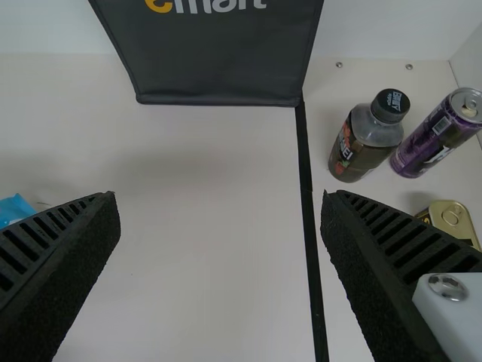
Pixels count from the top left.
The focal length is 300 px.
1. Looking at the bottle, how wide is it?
76 millimetres.
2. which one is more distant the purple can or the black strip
The black strip.
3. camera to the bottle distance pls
370 millimetres.
